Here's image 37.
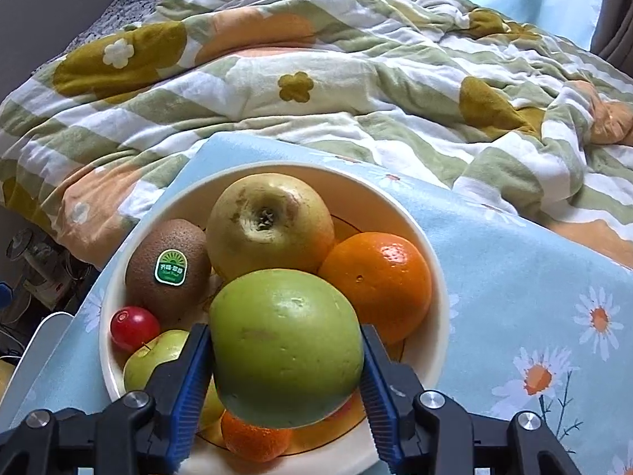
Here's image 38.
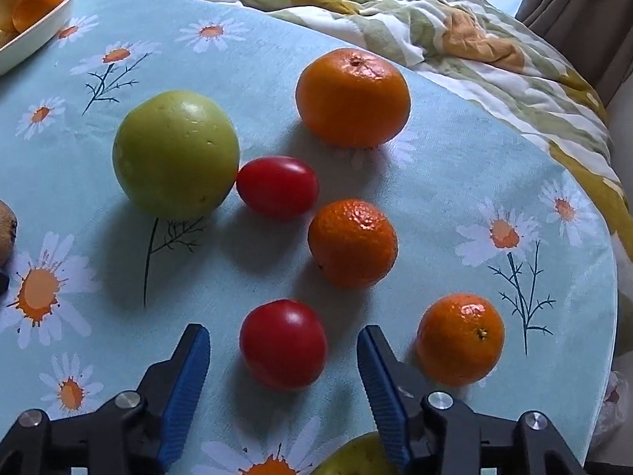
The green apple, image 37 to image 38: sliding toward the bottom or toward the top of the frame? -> toward the top
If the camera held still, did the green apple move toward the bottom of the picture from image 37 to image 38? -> no
